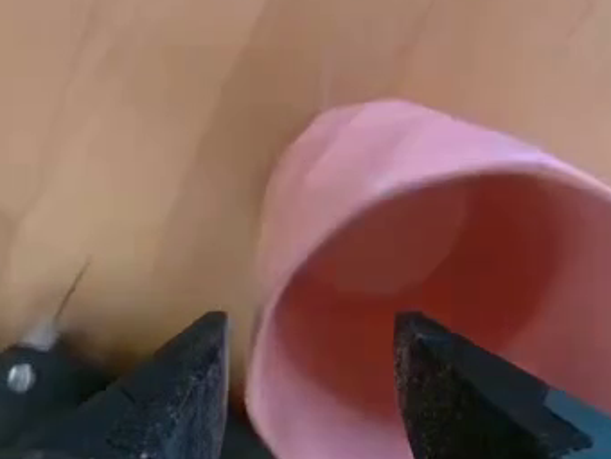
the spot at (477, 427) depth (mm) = 76
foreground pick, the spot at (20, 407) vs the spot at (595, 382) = spot at (595, 382)
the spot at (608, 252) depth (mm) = 127
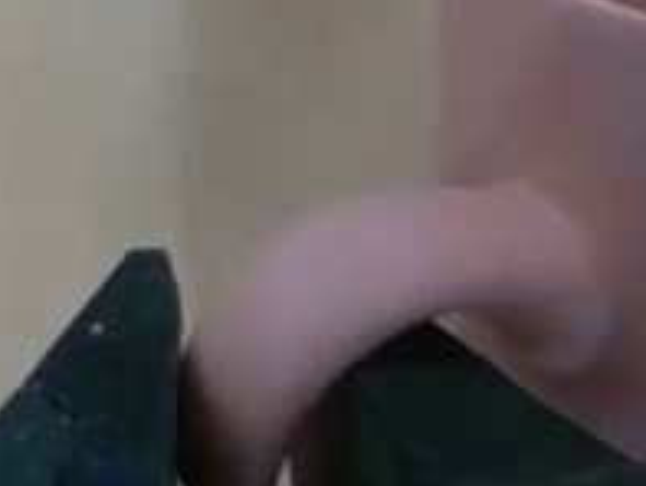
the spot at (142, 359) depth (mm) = 82
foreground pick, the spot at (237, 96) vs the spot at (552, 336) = spot at (552, 336)
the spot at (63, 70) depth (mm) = 221
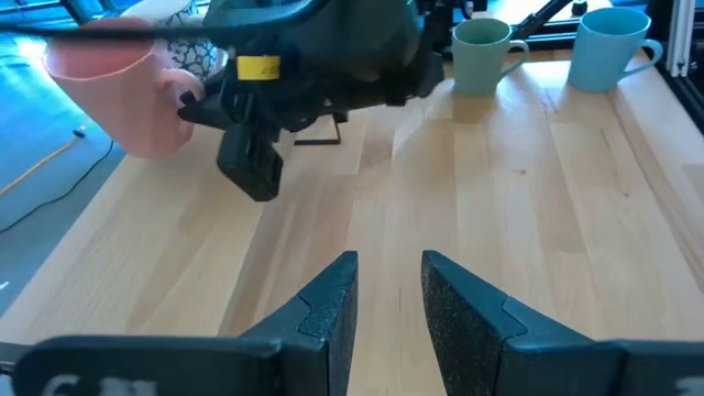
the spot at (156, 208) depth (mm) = 343
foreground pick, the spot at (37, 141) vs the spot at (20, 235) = spot at (20, 235)
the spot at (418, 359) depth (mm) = 360
